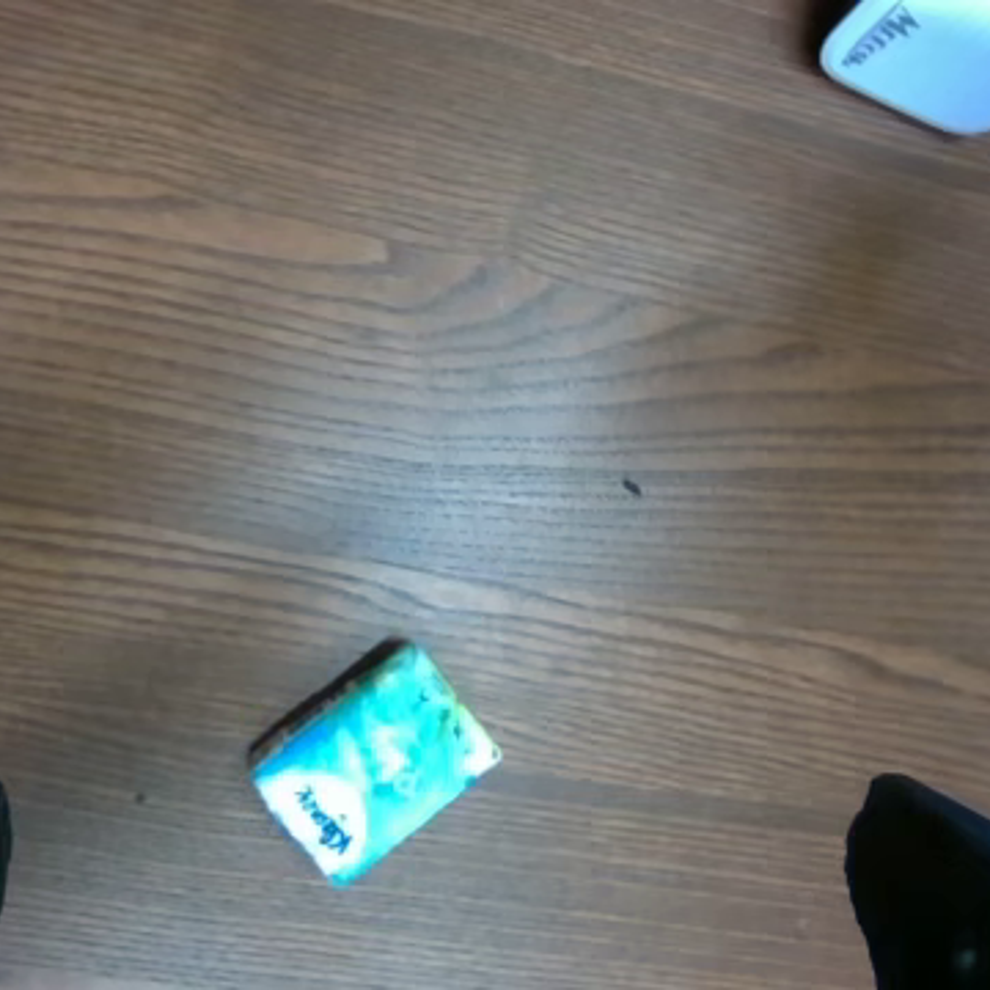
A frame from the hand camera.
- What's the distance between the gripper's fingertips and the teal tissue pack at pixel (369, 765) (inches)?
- 8.8 inches.
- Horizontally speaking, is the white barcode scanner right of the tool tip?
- Yes.
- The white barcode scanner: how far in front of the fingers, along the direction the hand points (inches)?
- 12.4 inches.
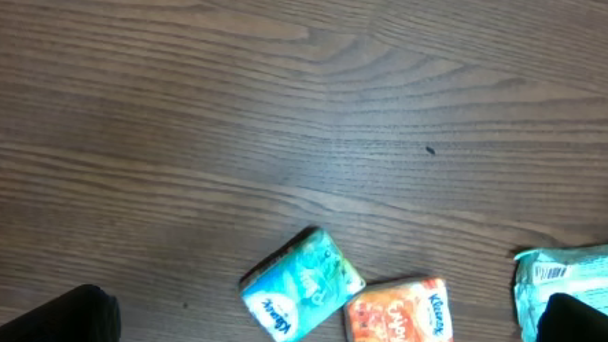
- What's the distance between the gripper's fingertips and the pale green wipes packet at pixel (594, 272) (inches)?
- 12.8 inches.
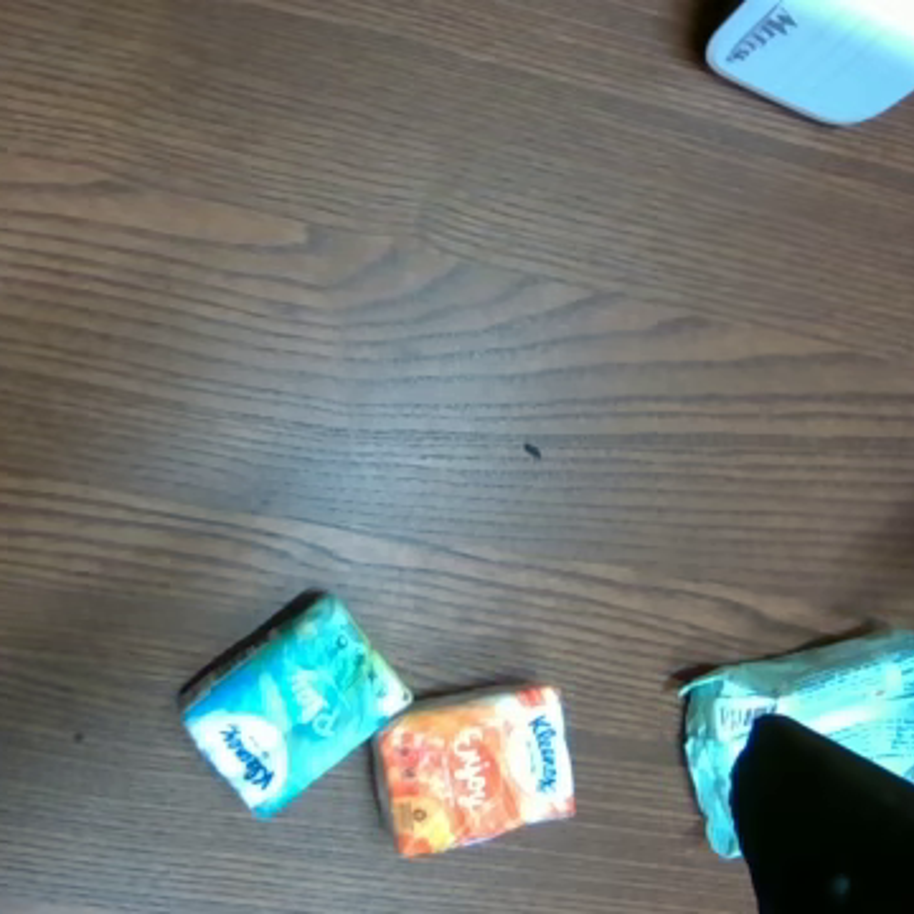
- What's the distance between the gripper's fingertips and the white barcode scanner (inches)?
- 15.1 inches.
